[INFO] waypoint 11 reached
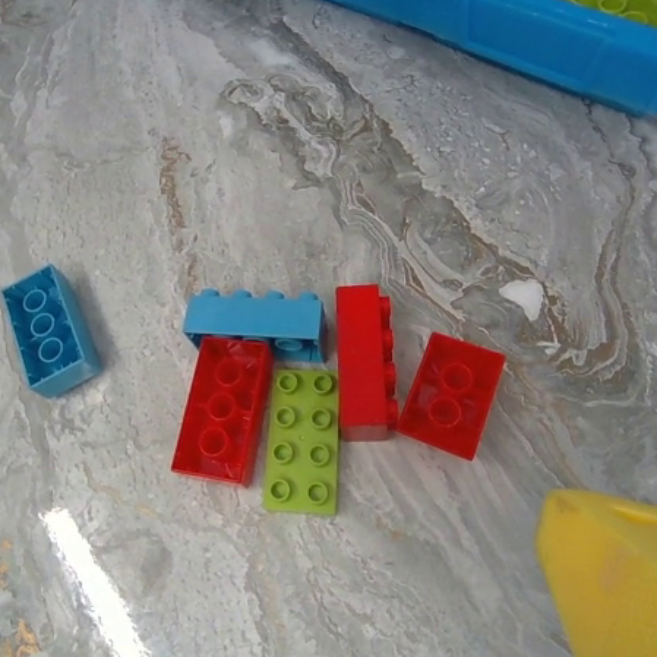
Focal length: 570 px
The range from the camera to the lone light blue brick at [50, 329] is 29 centimeters.
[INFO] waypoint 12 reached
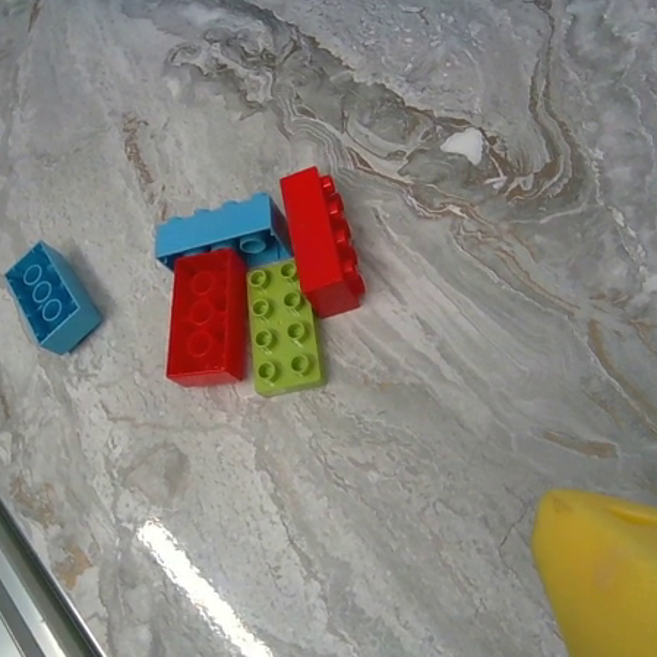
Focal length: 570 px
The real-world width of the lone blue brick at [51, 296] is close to 4 centimeters.
